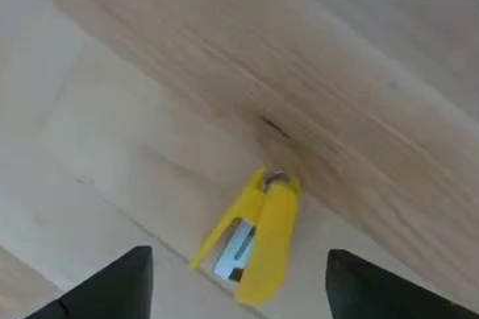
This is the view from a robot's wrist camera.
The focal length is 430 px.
> how far away is the small yellow stapler remover from the camera in this shot
No need to be exact. Don't use digits.
five inches
